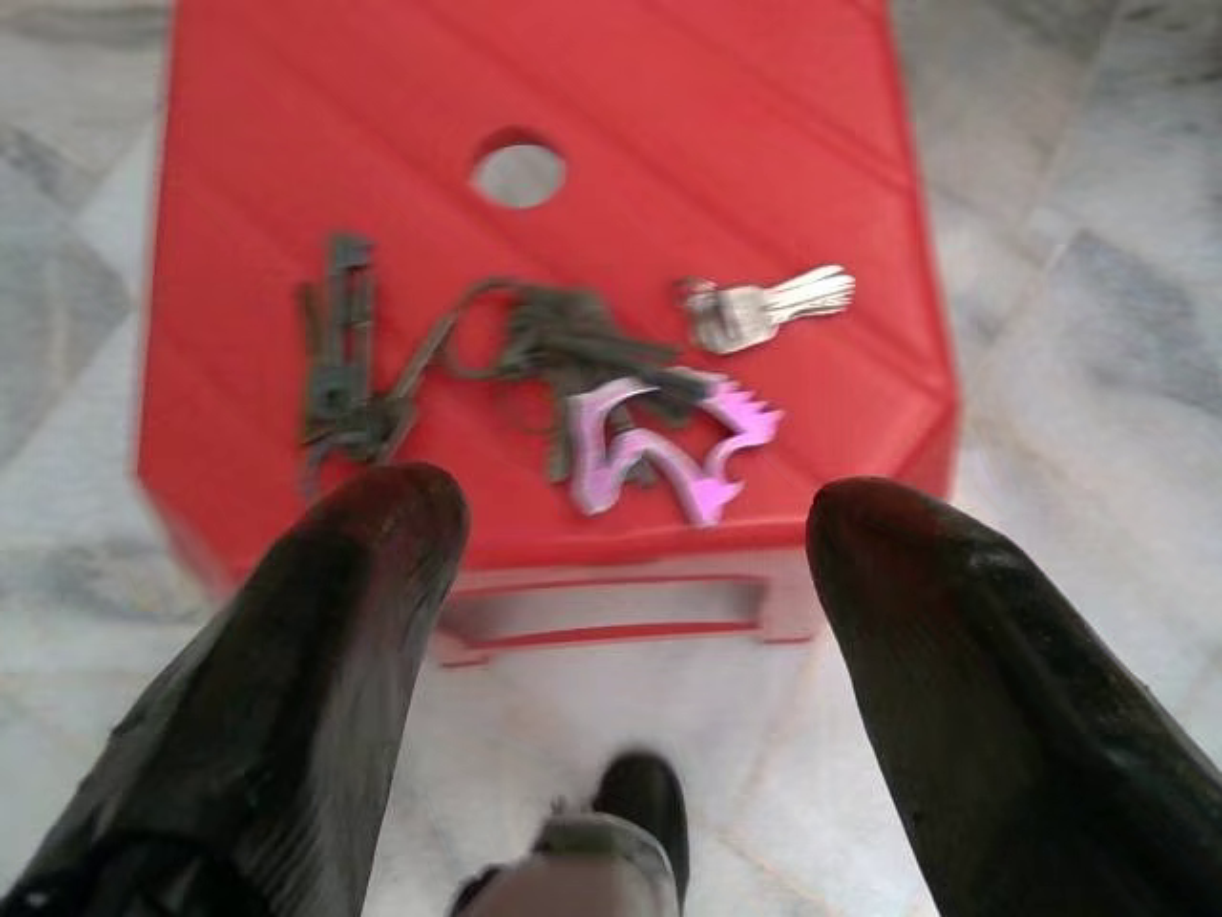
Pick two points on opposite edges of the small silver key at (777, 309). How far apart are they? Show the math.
Actual size ≈ 5.0 cm
Endpoints: (693, 319), (851, 301)
Size in the image = √((851 − 693)² + (319 − 301)²) = 159 px
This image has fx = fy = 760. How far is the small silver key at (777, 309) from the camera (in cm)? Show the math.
Distance = focal length × actual size ÷ size in the image = 760 × 5.0 ÷ 159 = 23.9 cm
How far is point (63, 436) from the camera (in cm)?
70.0
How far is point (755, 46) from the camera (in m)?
0.26
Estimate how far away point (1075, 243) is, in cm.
67.3
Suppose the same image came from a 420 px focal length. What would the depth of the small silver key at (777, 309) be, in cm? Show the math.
Distance = focal length × actual size ÷ size in the image = 420 × 5.0 ÷ 159 = 13.2 cm
